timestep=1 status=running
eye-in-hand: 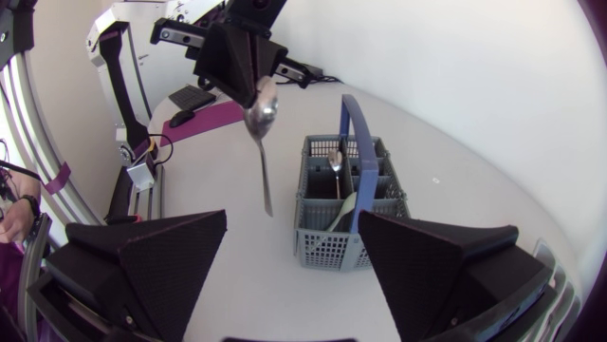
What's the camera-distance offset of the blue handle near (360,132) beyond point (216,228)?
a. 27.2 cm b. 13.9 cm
b. 13.9 cm
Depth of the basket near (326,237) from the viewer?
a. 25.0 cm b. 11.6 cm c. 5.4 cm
a. 25.0 cm
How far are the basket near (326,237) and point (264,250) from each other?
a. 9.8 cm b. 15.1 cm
b. 15.1 cm
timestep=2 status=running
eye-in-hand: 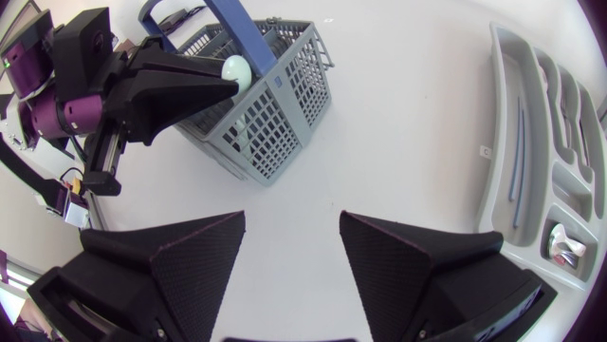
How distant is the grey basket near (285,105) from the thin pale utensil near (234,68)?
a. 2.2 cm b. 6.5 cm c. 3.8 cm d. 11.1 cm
b. 6.5 cm
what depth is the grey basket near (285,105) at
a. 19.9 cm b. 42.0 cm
a. 19.9 cm
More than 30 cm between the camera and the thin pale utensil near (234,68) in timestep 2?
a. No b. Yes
a. No
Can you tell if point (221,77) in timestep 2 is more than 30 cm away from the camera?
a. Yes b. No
b. No
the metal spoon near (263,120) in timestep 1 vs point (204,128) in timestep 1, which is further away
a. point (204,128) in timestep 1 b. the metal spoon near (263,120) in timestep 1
a. point (204,128) in timestep 1
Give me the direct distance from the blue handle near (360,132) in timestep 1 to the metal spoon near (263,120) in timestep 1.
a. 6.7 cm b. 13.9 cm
b. 13.9 cm
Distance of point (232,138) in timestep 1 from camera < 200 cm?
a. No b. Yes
b. Yes
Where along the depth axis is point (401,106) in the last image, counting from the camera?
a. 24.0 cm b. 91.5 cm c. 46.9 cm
a. 24.0 cm
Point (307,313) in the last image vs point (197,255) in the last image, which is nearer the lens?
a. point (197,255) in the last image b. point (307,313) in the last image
a. point (197,255) in the last image
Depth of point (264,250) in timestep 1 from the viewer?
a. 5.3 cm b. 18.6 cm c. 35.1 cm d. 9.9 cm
c. 35.1 cm
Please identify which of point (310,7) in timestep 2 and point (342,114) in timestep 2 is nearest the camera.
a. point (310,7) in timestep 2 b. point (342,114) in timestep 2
b. point (342,114) in timestep 2
